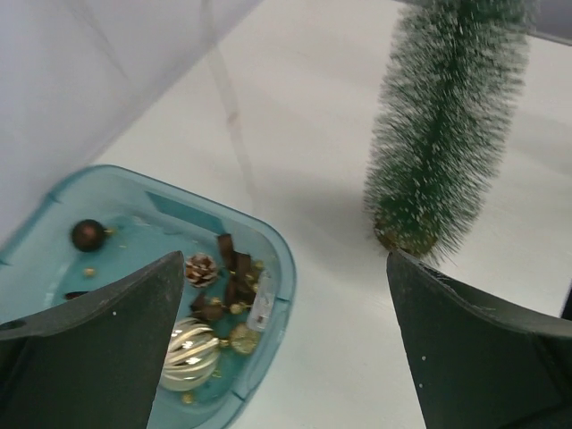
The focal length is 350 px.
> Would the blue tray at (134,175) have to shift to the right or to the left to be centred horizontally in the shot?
Right.
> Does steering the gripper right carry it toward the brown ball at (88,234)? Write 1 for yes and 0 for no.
0
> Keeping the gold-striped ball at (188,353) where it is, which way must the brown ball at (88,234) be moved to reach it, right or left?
Right.
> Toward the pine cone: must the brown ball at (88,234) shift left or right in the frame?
Right.
